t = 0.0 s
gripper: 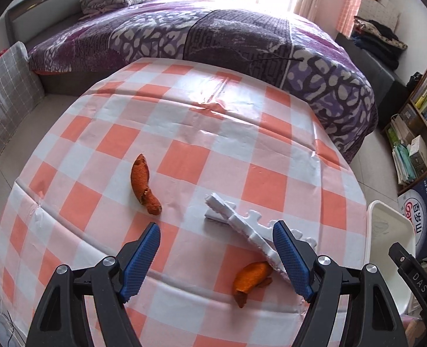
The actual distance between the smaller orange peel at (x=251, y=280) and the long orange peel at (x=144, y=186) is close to 15 centimetres.
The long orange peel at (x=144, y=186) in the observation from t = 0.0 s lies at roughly 19 centimetres from the camera.
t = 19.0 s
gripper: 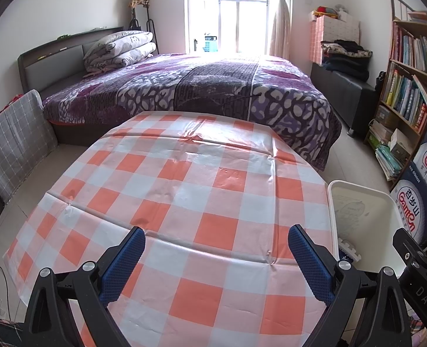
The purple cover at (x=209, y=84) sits 55 centimetres from the camera.
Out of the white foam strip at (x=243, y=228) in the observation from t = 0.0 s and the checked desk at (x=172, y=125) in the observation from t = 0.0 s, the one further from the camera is the checked desk.
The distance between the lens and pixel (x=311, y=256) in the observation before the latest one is 8 centimetres.
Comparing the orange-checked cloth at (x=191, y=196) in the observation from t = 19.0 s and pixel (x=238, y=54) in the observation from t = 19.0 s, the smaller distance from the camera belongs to the orange-checked cloth at (x=191, y=196) in the observation from t = 19.0 s.
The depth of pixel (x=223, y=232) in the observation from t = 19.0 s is 25 centimetres.
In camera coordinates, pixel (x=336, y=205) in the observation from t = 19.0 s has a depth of 35 centimetres.
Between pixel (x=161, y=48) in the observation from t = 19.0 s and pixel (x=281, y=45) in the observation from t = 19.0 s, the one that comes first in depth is pixel (x=281, y=45) in the observation from t = 19.0 s.
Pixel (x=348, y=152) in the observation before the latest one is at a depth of 41 centimetres.
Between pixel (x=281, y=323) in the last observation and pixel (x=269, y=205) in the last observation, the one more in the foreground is pixel (x=281, y=323) in the last observation.
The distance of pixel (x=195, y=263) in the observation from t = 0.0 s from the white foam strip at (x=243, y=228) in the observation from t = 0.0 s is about 6 centimetres.
